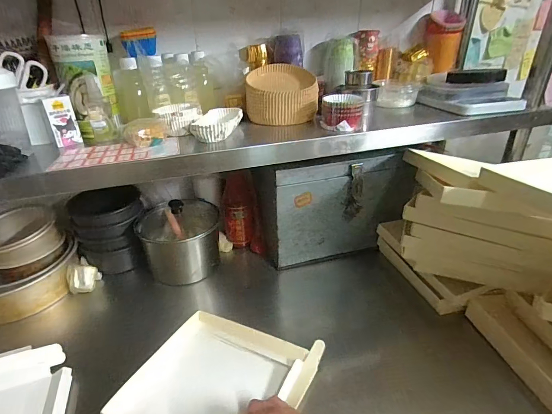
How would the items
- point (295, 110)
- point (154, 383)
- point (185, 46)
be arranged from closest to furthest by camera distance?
1. point (154, 383)
2. point (295, 110)
3. point (185, 46)

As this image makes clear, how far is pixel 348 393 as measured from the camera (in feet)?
1.670

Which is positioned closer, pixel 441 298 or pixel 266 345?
pixel 266 345

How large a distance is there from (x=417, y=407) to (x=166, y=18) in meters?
0.845

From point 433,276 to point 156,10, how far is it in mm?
768

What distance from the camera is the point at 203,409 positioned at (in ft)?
1.594

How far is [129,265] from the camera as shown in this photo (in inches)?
30.58

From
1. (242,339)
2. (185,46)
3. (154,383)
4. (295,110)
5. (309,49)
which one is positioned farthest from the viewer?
(309,49)

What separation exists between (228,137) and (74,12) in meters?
0.400

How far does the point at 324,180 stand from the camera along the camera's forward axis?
693 mm

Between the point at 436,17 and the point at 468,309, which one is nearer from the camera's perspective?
the point at 468,309

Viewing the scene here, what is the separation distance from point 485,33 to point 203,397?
3.588ft

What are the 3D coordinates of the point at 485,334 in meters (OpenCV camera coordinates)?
(0.360, 0.221, 0.598)

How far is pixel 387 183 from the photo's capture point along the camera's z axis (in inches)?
29.33

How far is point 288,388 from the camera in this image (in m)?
0.502

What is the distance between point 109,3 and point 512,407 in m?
0.979

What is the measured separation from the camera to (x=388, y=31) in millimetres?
835

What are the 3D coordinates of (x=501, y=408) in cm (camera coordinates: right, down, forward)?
(31.7, 28.6, 49.1)

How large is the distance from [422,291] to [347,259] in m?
0.167

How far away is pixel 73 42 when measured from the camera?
567 millimetres

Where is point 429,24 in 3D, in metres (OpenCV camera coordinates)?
(0.383, -0.459, 0.862)

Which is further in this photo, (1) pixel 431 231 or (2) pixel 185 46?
(2) pixel 185 46

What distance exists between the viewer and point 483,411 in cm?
48.6
